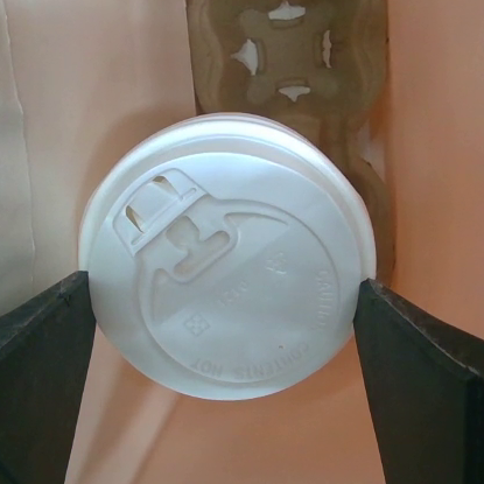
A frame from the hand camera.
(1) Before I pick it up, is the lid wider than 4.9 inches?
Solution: no
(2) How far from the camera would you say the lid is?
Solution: approximately 5.2 inches
